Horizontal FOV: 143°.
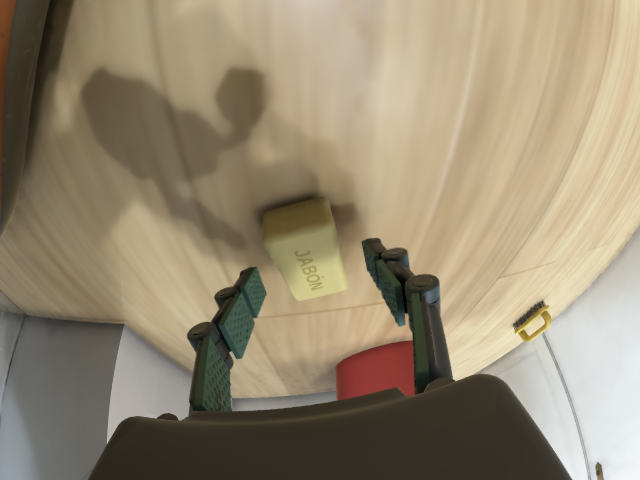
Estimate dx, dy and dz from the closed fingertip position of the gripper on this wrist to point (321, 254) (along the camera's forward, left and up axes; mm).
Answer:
(13, -6, 16)

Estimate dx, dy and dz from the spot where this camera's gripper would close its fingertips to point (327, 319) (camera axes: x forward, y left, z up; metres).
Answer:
(0.162, -0.015, -0.080)

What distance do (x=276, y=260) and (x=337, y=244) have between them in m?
0.04

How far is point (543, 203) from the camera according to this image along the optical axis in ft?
0.74

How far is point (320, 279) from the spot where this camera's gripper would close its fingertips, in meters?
0.04

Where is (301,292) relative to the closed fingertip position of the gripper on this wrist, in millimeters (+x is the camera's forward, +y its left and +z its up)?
(45, 10, -18)

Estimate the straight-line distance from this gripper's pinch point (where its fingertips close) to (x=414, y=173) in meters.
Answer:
0.11

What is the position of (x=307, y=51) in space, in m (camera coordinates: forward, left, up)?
(0.112, 0.007, 0.102)

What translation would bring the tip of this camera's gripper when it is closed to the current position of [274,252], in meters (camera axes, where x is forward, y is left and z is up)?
(0.005, 0.026, 0.018)

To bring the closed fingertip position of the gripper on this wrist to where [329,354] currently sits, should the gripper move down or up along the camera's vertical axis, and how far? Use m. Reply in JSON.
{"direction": "down", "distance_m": 0.186}

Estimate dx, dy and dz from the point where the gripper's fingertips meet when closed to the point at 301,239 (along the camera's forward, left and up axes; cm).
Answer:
(-0.1, 0.7, 2.7)

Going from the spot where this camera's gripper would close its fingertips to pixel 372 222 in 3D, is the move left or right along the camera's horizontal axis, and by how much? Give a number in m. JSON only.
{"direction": "right", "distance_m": 0.049}

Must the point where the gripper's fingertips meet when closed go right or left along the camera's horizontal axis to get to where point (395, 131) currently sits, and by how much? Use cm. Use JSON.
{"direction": "right", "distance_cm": 5.5}

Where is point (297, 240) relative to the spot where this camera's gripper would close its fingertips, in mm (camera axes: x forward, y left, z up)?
(-1, 10, 26)

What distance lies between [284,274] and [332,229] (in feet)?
0.18

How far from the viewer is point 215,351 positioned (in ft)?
0.34

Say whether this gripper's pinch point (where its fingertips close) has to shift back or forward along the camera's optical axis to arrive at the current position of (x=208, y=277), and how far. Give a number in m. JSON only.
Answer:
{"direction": "forward", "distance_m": 0.067}

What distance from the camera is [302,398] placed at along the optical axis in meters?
0.72

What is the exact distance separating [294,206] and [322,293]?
0.270 feet

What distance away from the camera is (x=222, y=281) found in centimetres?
24.2
